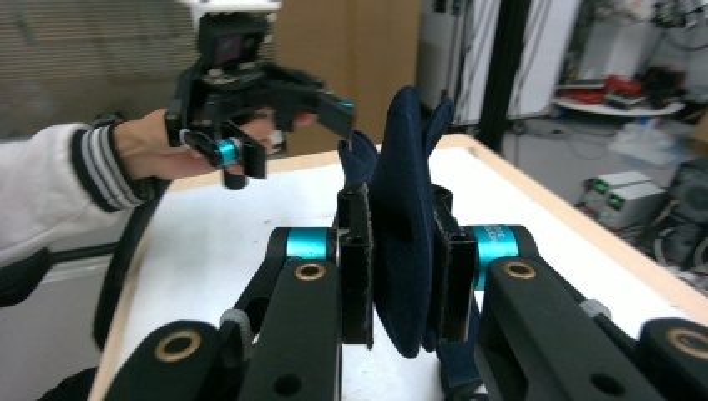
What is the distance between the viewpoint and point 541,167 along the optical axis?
6.530 feet

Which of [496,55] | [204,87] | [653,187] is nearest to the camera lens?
[204,87]

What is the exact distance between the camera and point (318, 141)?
2.03m

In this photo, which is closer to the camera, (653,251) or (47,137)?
(47,137)

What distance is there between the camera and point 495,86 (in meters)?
1.30

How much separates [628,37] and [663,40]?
21.96 inches

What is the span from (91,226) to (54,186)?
0.05 metres

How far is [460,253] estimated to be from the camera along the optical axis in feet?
0.26

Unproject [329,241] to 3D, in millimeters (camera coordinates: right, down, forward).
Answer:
(-6, 10, 87)

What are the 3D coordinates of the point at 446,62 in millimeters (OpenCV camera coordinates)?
(543, -805, 2132)

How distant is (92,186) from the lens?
1.006ft

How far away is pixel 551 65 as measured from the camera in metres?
2.22

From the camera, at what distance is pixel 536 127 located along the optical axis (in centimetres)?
246.7

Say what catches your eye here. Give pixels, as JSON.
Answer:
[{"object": "dark blue bow tie", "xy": [406, 251]}]

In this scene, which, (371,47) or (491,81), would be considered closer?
(491,81)

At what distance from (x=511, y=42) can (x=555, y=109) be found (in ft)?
5.29

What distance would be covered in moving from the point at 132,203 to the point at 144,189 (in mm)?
15

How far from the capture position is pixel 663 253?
1.36 metres
